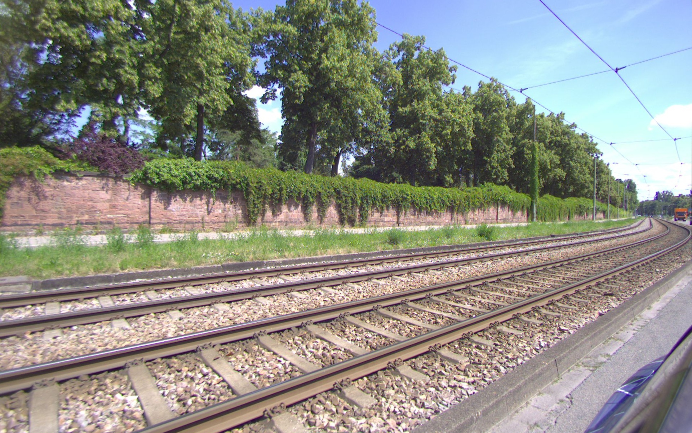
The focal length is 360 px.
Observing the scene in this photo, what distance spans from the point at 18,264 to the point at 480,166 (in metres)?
41.3

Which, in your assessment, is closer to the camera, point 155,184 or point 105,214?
point 105,214

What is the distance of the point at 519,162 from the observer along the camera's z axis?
46765 mm

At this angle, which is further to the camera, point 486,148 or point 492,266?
point 486,148

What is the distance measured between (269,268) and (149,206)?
26.0 feet

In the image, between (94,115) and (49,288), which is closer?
(49,288)

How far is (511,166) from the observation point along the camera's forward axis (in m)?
46.4

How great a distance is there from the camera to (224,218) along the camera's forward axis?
51.5 ft

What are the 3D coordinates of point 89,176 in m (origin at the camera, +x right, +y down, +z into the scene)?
(-8.73, -1.19, 12.40)

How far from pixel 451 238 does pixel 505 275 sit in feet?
19.9

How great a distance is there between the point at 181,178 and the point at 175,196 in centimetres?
77

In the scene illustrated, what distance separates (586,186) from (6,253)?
244 feet

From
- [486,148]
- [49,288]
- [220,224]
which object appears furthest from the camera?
[486,148]

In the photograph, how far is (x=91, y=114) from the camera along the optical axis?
43.0 ft

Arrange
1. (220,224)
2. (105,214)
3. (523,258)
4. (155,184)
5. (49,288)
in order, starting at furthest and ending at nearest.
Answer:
(220,224) > (155,184) > (105,214) > (523,258) > (49,288)

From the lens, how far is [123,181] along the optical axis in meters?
13.1

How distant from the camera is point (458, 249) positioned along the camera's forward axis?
12325 mm

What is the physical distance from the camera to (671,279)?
7.31m

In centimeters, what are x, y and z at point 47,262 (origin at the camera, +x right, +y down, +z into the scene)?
(-539, 88, 656)

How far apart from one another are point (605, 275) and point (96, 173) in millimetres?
15350

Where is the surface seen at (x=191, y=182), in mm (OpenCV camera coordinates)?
(-6080, -1172, 14524)

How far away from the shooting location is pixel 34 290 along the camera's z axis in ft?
18.9

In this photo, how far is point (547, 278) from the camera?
8047 mm
